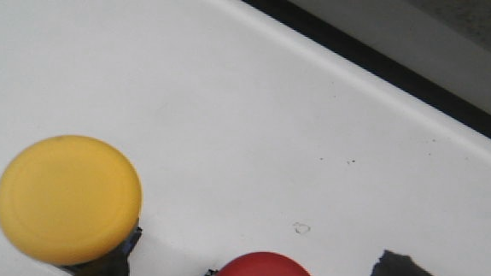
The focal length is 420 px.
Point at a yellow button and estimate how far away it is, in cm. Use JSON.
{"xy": [69, 192], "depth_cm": 12.2}
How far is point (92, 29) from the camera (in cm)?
22.4
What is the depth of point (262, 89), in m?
0.242
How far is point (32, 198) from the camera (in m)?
0.119
